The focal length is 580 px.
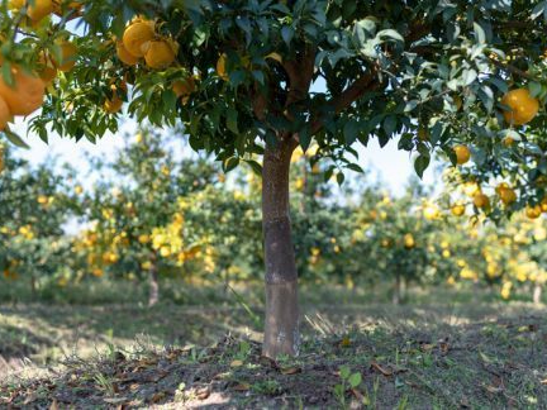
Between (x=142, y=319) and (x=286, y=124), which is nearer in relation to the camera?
(x=286, y=124)

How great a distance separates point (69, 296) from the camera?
12.2m

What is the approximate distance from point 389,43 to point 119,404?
74.9 inches

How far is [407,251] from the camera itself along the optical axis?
41.4 ft

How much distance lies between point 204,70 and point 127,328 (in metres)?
6.88

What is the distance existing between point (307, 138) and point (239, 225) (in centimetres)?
712

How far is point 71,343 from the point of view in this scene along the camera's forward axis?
7.46 metres

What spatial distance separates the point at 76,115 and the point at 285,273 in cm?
122

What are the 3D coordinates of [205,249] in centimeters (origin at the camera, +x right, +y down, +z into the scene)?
(-105, 70, 905)

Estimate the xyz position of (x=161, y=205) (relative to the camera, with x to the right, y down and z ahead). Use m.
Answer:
(-1.78, 0.01, 9.33)

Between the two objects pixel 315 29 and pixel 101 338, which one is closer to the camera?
pixel 315 29

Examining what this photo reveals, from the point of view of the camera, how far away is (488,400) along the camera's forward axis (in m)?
2.64

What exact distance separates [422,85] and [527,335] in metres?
2.55

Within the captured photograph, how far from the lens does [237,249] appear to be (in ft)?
34.7

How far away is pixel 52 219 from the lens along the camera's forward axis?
10373 mm

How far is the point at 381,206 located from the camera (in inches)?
458

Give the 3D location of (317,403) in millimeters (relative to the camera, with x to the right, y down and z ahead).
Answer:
(179, 809, 2382)

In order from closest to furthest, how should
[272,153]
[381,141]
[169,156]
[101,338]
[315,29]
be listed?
[315,29] → [381,141] → [272,153] → [101,338] → [169,156]

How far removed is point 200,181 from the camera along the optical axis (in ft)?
32.4

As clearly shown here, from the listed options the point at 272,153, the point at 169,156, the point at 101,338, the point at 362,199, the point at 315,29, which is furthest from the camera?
the point at 362,199

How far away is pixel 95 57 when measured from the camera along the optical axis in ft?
7.34

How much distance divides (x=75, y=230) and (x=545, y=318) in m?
12.5
